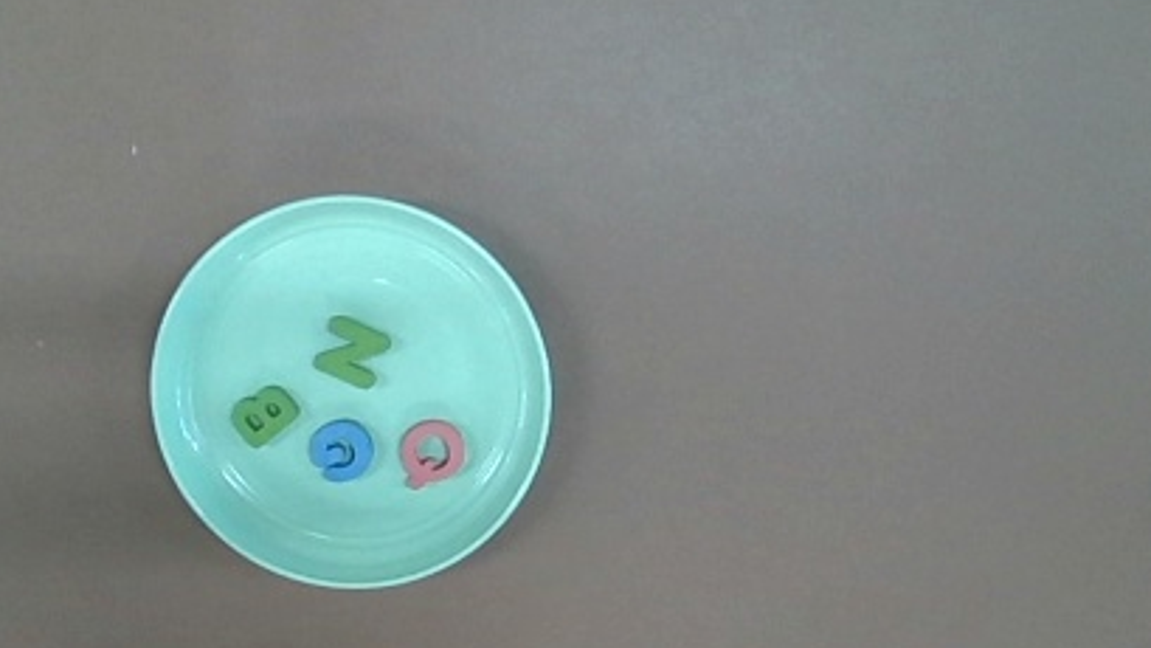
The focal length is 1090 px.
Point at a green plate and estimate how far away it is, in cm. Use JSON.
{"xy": [350, 390], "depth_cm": 56.1}
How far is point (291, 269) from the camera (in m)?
0.54
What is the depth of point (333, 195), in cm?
51.5
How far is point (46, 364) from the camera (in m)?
0.56
